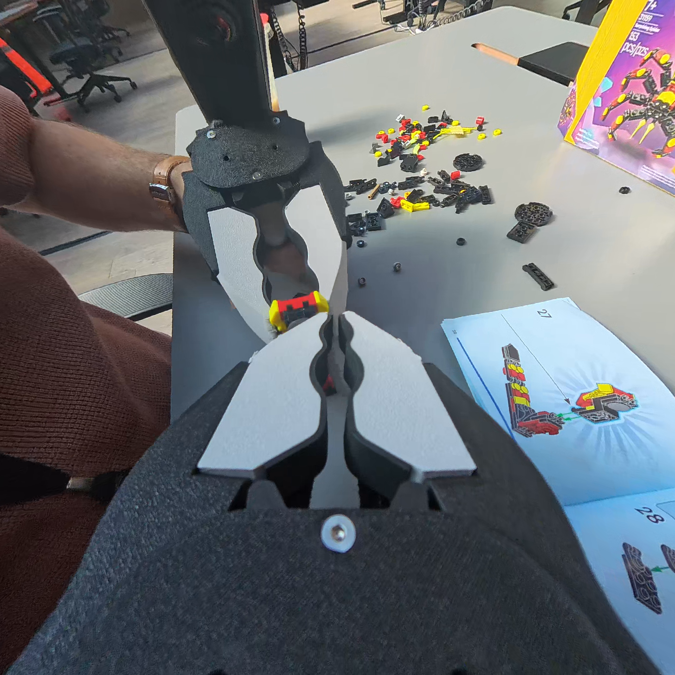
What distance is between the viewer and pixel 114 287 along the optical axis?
47.7cm

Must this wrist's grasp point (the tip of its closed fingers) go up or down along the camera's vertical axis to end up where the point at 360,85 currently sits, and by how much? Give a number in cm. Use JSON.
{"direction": "up", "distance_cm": 45.1}

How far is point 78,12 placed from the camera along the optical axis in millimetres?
3393

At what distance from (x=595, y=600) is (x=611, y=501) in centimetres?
15.8

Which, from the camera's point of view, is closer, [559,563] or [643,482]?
[559,563]

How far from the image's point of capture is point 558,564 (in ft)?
0.162

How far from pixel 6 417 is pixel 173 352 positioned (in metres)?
0.109

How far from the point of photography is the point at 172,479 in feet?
0.199

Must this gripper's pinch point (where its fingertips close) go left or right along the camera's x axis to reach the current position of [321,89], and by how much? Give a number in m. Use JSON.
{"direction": "left", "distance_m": 0.029}

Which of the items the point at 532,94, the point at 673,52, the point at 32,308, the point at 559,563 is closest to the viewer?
the point at 559,563

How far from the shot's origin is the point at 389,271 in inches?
10.72

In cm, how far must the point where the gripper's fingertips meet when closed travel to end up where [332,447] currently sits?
10.2

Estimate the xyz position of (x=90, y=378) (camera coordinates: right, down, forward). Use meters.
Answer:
(-0.196, 0.033, 0.225)

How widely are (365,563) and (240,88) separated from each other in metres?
0.216

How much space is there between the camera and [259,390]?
8.4 cm

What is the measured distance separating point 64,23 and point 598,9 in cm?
518.8

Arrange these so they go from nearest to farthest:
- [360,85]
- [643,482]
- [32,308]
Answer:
[643,482] < [32,308] < [360,85]

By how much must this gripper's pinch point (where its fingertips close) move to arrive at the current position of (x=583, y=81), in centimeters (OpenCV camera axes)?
(26.5, -26.7, 16.2)

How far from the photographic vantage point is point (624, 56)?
0.263 metres

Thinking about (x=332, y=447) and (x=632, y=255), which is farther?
(x=632, y=255)

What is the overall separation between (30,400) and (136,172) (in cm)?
21.8

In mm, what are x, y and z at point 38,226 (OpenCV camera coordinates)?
(-2077, -773, 1967)

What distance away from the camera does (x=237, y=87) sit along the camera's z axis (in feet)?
0.512

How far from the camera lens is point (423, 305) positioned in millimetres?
246

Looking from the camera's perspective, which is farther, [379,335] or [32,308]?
[32,308]

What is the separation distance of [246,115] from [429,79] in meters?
0.485

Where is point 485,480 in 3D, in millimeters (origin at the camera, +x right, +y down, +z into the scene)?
(32, 31, 62)
